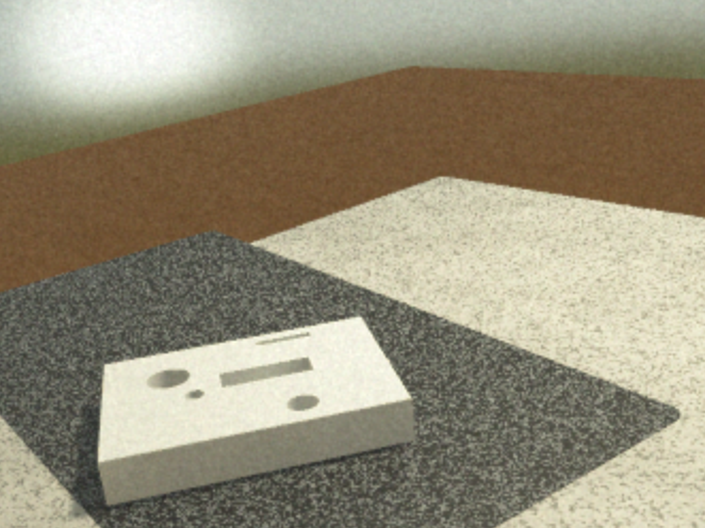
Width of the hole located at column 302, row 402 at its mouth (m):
0.018
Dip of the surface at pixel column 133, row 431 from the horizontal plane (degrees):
0
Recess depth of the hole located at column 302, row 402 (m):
0.008
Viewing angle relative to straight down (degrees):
71
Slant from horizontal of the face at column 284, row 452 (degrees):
90
